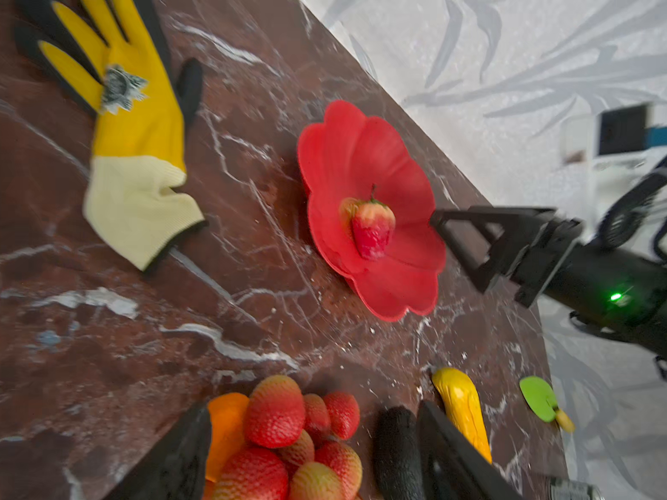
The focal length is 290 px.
**After going 30 centimeters forward, am I still short of the yellow-and-black glove?
(a) No
(b) Yes**
a

**need to line up on the yellow-and-black glove, how much each way
(a) right: 13.9 centimeters, down: 10.6 centimeters
(b) left: 13.9 centimeters, down: 10.6 centimeters
(c) left: 13.9 centimeters, up: 10.6 centimeters
(d) right: 13.9 centimeters, up: 10.6 centimeters**
c

